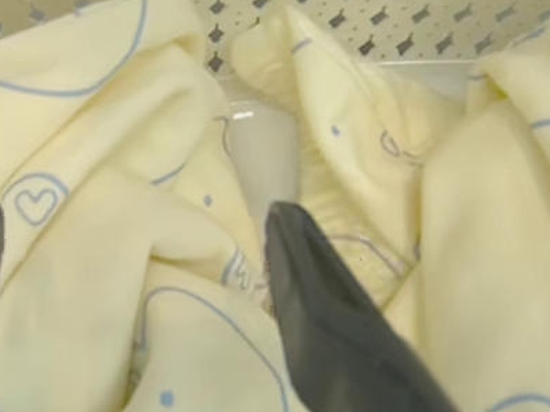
How far off is the spot at (57, 115) from whoever took this picture? Reply in plain English.
That's 14.7 cm.
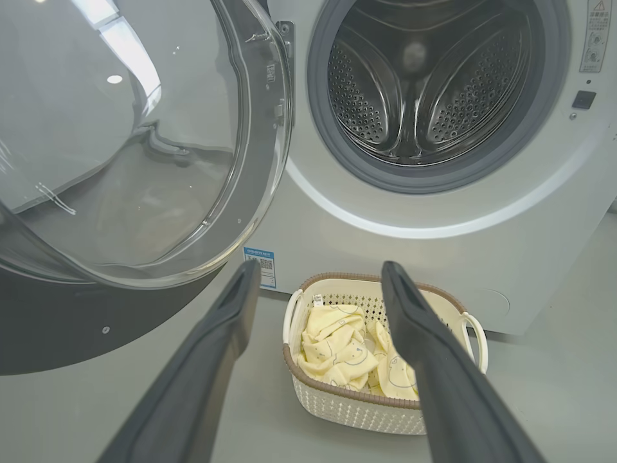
How far off is the spot at (186, 31) from whoever took this picture? Reply in plain English.
That's 28.1 cm.
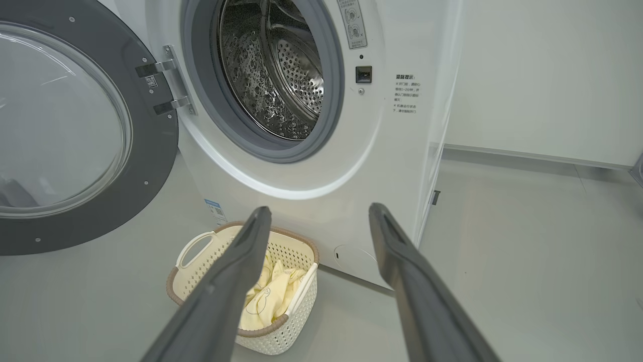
How far off is the spot at (52, 213) from whoever took this picture? Reply in plain English.
That's 41.1 cm.
